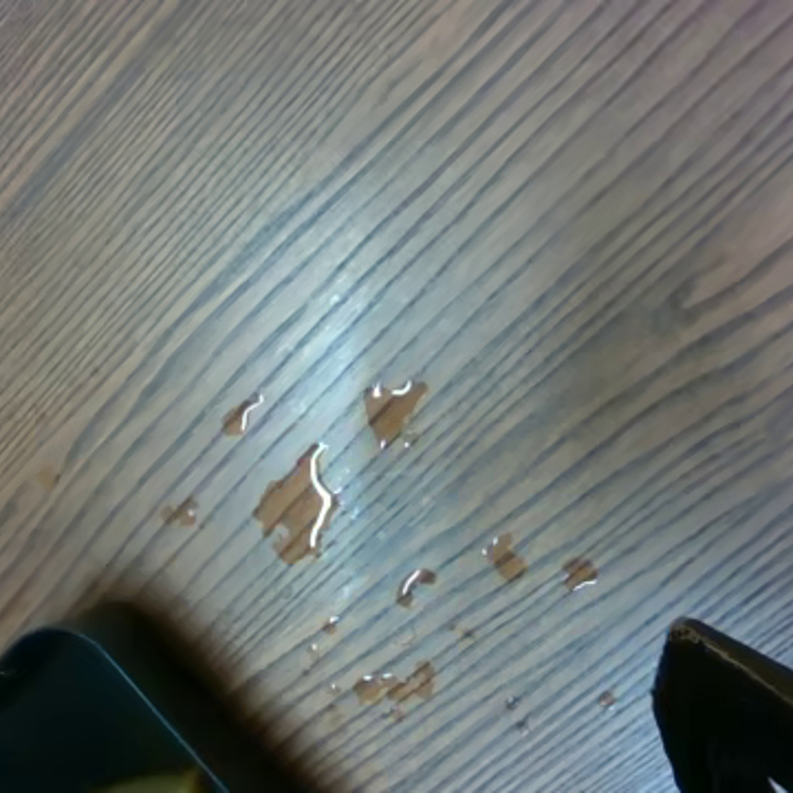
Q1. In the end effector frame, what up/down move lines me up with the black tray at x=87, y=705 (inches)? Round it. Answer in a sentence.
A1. Nudge it 7 inches down.

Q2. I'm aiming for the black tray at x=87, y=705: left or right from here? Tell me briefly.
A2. The black tray at x=87, y=705? left.

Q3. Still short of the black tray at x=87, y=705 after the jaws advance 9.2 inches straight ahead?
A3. no

